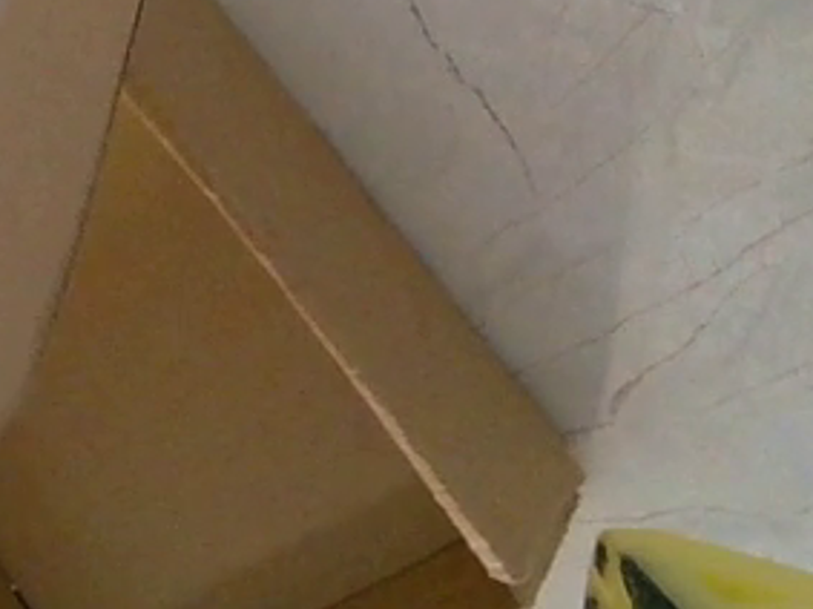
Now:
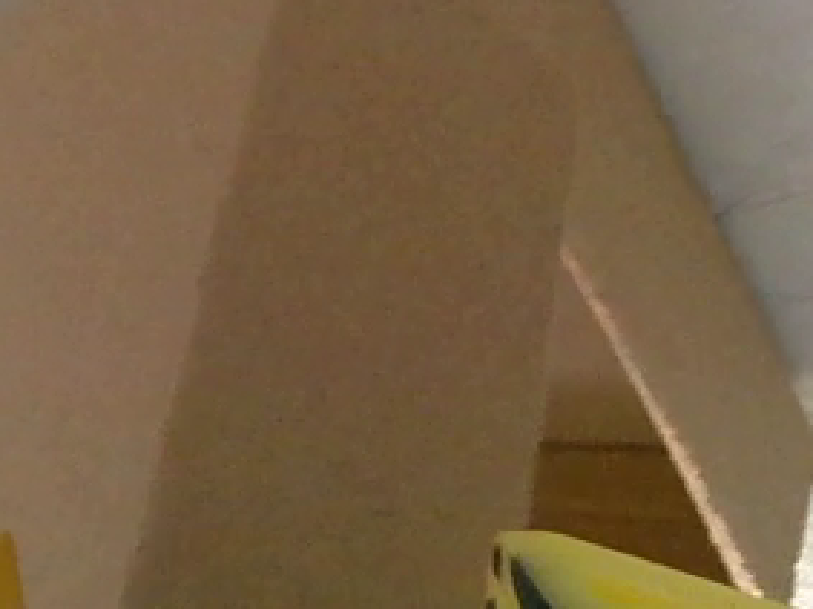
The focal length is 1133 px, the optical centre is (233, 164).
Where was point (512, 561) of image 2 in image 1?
on the gripper
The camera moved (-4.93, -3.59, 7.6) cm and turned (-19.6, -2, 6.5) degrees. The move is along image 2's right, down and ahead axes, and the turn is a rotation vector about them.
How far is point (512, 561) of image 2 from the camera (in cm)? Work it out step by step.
In image 1: it moves with the camera, so can't triangulate
Depth by eye ≈ 8.4 cm
